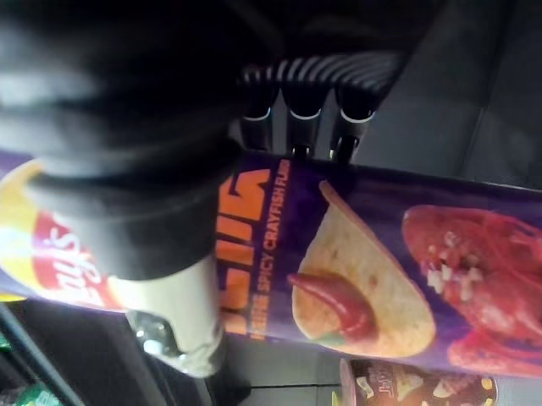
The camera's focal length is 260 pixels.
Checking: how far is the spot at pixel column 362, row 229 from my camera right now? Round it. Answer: 9 cm
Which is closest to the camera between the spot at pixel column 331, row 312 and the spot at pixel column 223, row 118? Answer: the spot at pixel column 223, row 118
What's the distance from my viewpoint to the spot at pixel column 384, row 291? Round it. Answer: 9 cm
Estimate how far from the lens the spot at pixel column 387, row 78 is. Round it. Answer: 7 cm
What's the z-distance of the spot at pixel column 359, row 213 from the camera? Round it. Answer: 9 cm
